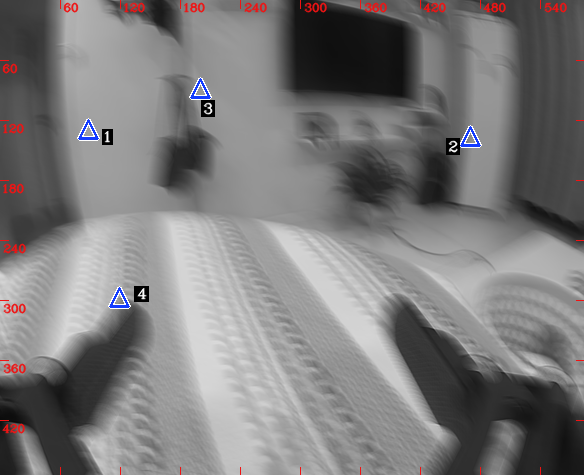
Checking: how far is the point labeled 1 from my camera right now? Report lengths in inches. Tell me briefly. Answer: The distance from the camera to the point labeled 1 is 54.7 in.
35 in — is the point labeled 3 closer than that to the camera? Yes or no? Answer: No.
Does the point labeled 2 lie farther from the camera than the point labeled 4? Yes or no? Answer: Yes.
